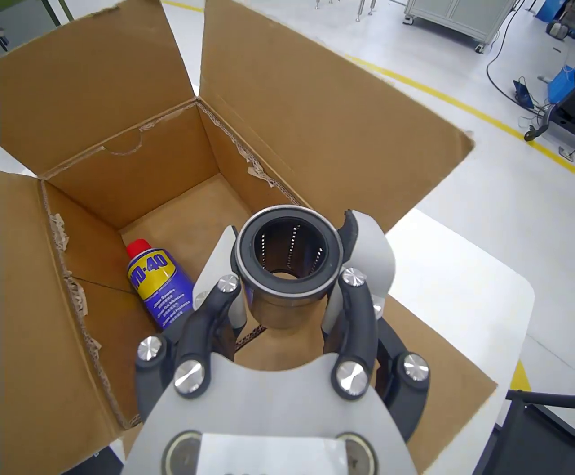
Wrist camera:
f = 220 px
Q1. From where the camera stands, is the spot at <402, 134> or the spray can @ <156, 284> closer? Tell me briefly.
A1. The spot at <402, 134> sits closer.

Q2. Could you tell me how far apart the spot at <152, 35> and the spray can @ <156, 284> really are? Tell me briefly.
A2. Roughly 29.6 centimeters in a straight line.

Q3. Which one's further back, the spot at <86, 216> or the spot at <293, 19>? Tell me briefly.
A3. Probably the spot at <293, 19>.

Q4. Which is farther from the spot the photo was taken from, the spot at <101, 57> or the spot at <399, 287>? Tell me briefly.
A4. the spot at <399, 287>

Q5. How do the spot at <225, 186> and the spot at <152, 35> compare, which is closer to the camera? Tell me briefly.
A5. The closer one is the spot at <152, 35>.

